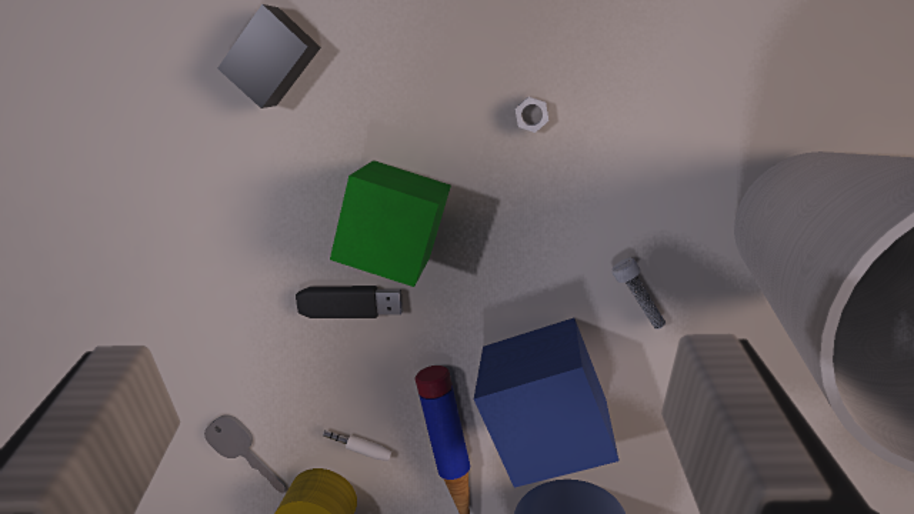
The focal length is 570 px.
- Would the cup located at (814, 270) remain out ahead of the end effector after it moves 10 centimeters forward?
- No.
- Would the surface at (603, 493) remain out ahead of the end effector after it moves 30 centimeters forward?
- No.
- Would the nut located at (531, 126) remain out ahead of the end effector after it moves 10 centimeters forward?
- Yes.
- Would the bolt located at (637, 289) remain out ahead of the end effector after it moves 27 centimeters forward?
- No.
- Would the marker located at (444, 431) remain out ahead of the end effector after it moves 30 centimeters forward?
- No.
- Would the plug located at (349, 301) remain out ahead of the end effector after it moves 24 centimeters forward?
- No.
